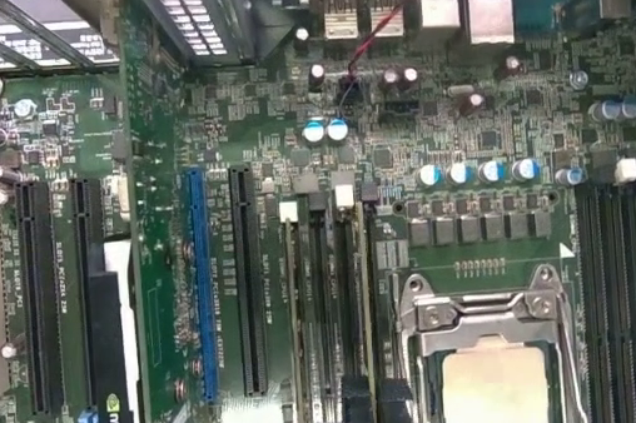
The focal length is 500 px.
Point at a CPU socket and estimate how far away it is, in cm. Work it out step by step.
Position in the image: (493, 379)
Endpoints: (404, 372), (574, 361)
Size in pixels = sqrt((574 - 404)**2 + (372 - 361)**2) = 170 px
True size ~ 7.1 cm
Depth = focal length * true size / size in pixels = 500 * 7.1 / 170 = 20.9 cm
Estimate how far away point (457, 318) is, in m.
0.203
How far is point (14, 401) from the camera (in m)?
0.194
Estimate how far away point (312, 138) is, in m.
0.196
